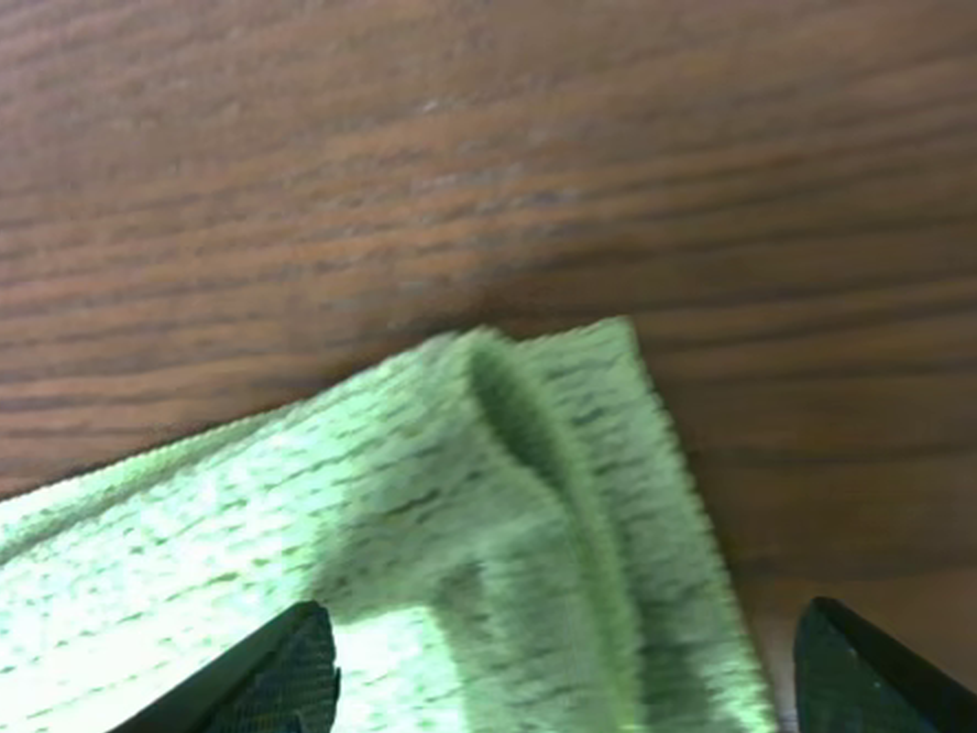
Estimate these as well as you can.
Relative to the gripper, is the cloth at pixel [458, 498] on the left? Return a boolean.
True
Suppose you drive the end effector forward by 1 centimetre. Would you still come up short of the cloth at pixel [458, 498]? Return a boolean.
True
